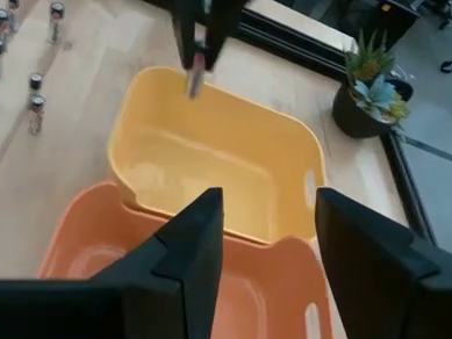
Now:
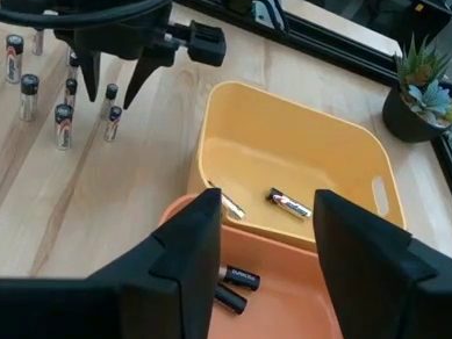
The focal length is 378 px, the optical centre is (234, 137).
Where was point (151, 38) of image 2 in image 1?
moved
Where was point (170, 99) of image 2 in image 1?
[106, 90]
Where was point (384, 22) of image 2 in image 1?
[352, 21]
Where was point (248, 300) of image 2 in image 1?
hidden
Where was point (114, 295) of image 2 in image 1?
on the gripper
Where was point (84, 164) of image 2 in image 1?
[2, 157]
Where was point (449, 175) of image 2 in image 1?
[395, 171]
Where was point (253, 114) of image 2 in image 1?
[190, 107]
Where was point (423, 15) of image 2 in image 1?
[390, 15]
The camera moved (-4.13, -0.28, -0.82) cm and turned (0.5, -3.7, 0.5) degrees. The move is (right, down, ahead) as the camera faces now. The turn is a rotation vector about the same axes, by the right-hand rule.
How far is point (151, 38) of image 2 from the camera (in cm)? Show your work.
Match in image 1: it moved, so can't triangulate
Estimated depth ≈ 28.2 cm
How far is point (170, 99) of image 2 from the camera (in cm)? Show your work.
Match in image 1: (106, 90)
Lens distortion: small
Corrected for the turn = (106, 90) rotated by (-0.5, 3.7, -0.5) degrees = (132, 95)
Shift in x = 132 − 170 = -38 px
Pixels from centre = 132 − 234 = -102 px
Depth = (focal length × move right − pixels from centre × move ahead) / shift = (378 × (-4.13) − (-102) × (-0.82)) / (-38) = (-1561.14 − 83.64) / (-38) = -1644.78 / (-38) = 43.3 cm
